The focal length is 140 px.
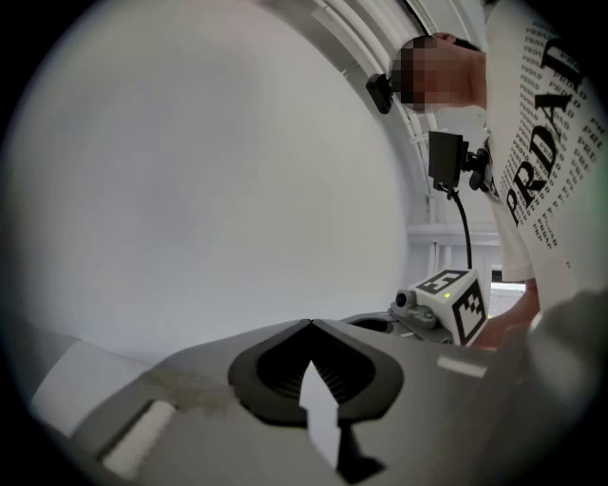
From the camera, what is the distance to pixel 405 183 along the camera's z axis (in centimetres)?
178.9

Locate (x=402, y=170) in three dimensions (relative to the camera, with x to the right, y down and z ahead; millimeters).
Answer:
(1416, -1087, 1727)

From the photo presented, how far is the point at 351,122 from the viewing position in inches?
34.60

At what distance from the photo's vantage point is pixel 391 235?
1.35 metres

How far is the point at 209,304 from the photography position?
0.38 meters

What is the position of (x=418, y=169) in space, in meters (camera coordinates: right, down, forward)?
(1.978, -1.319, 1.958)

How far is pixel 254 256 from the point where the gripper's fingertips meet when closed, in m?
0.41

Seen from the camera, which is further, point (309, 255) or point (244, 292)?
point (309, 255)

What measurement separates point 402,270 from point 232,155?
2104 mm

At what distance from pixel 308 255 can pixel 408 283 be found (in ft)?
6.72

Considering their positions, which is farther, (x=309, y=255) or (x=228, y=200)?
(x=309, y=255)

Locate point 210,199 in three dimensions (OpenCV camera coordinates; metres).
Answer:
(-0.288, -0.136, 0.379)

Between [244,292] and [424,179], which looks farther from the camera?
[424,179]

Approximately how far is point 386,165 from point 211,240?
165.9 cm

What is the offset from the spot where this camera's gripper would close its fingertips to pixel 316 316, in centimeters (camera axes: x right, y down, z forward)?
(5.0, 31.2, 56.8)

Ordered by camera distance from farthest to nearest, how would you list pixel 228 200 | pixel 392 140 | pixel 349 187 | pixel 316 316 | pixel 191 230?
pixel 392 140
pixel 349 187
pixel 316 316
pixel 228 200
pixel 191 230

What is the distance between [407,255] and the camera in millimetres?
1835

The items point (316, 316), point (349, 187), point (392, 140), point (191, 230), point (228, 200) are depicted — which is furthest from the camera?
point (392, 140)

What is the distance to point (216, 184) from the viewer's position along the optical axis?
1.265 ft

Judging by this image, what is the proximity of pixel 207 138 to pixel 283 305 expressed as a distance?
2.197 feet

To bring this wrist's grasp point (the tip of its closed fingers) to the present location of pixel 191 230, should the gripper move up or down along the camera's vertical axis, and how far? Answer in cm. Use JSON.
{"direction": "up", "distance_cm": 9.5}

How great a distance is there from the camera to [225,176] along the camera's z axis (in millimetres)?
402

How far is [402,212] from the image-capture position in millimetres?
1632

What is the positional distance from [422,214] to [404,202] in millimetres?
575

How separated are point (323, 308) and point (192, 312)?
58.2cm

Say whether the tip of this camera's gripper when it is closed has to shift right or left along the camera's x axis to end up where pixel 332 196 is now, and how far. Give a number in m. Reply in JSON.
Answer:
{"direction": "right", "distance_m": 0.132}

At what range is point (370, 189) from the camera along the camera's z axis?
3.326 feet
